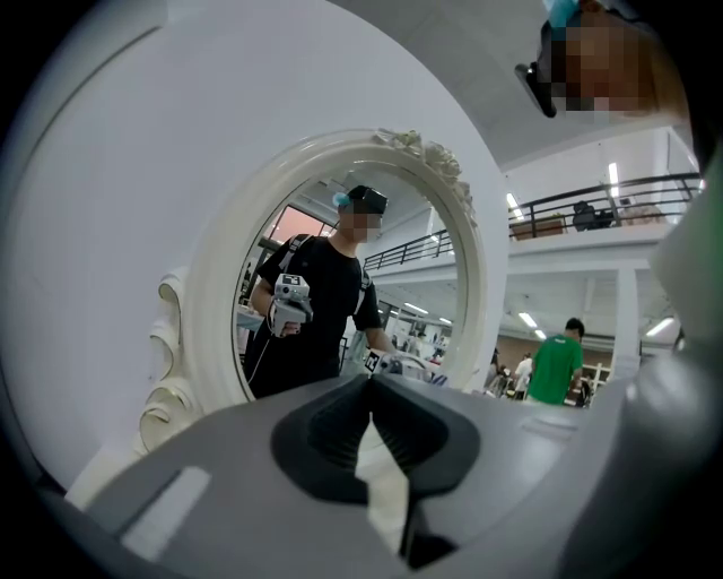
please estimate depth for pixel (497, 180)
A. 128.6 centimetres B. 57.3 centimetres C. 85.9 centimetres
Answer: B.
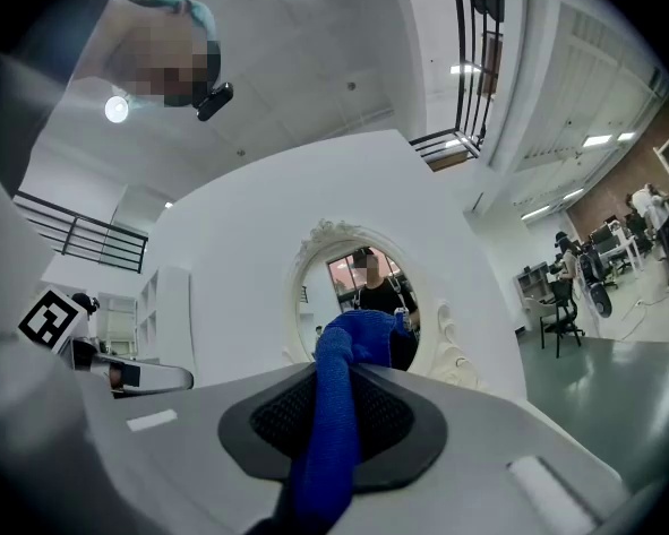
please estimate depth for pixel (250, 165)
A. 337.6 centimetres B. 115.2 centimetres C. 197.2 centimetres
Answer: B.
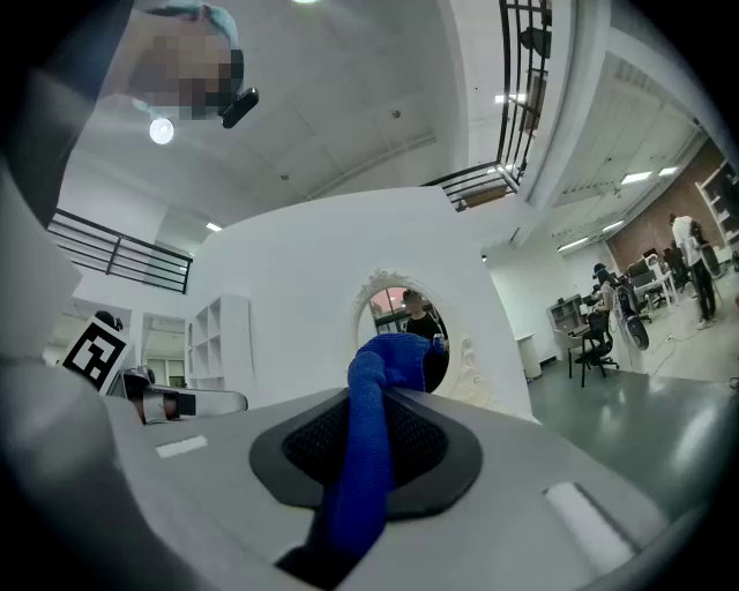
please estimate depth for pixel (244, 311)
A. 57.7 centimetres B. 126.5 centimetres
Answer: B.
